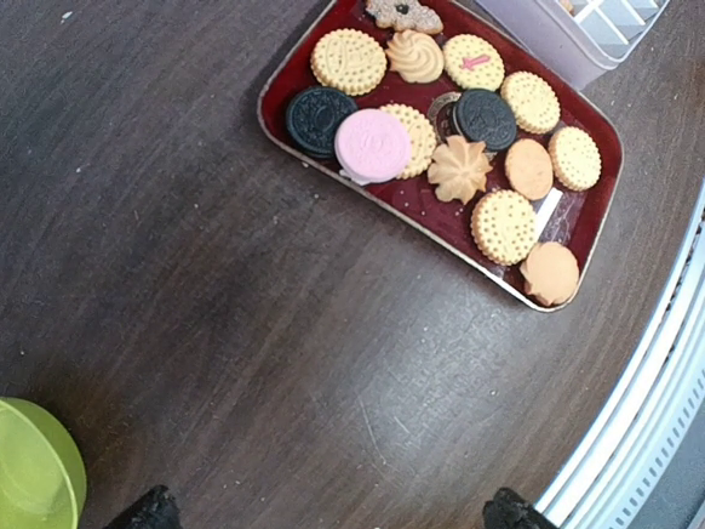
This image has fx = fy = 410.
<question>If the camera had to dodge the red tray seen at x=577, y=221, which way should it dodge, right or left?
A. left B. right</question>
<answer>A.</answer>
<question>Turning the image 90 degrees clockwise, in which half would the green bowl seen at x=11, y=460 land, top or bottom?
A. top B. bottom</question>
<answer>A.</answer>
